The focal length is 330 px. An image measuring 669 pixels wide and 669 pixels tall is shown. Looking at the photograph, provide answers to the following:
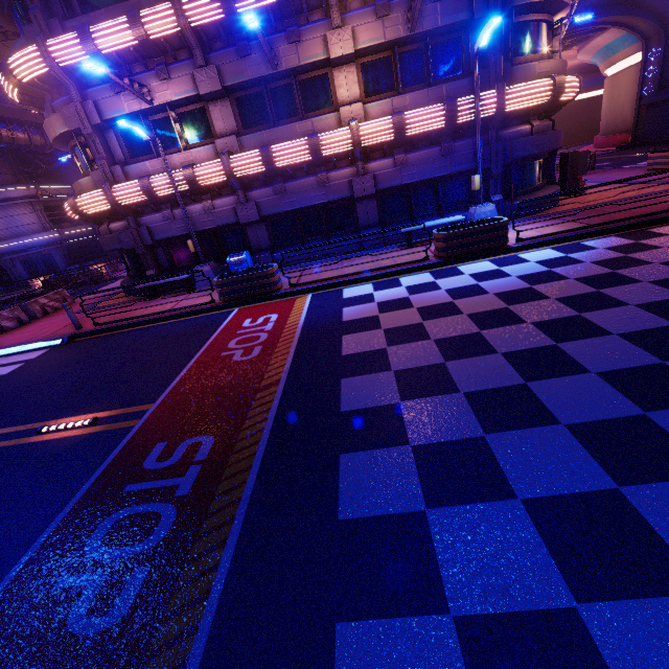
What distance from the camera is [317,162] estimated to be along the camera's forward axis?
518 inches

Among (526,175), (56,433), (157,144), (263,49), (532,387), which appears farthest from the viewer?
(526,175)

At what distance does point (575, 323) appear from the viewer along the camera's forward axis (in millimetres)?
6027

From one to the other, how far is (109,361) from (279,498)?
804 centimetres

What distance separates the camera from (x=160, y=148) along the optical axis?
12.5 metres

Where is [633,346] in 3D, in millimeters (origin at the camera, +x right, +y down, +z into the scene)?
(4550, 183, 5082)

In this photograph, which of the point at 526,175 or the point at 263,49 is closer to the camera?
the point at 263,49

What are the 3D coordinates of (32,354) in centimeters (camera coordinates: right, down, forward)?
(-1054, 71, 1170)

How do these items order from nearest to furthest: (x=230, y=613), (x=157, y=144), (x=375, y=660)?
(x=375, y=660)
(x=230, y=613)
(x=157, y=144)

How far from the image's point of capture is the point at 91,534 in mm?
4020

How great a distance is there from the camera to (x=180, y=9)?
431 inches

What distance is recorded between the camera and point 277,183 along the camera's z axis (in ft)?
45.2

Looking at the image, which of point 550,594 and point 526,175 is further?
point 526,175

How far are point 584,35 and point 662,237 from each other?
38.7 meters

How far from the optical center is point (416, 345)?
653cm

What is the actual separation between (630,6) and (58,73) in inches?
1741

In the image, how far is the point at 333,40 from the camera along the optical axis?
11.7m

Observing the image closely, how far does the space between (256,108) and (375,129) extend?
5.01 m

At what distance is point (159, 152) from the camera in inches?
547

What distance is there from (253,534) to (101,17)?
56.6 ft

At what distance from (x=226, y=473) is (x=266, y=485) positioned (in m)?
0.69

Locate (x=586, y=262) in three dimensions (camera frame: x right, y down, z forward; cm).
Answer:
(645, -183, 855)

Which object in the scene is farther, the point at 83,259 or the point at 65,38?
the point at 83,259
